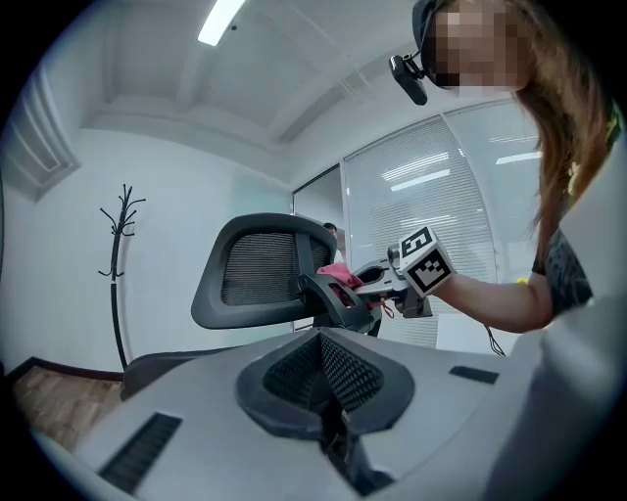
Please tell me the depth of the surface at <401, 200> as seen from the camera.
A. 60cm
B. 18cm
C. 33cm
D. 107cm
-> D
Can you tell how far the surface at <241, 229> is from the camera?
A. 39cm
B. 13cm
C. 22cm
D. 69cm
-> C
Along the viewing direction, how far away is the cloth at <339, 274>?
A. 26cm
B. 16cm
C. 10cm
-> A
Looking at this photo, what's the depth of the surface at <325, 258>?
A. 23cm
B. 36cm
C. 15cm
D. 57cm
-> B
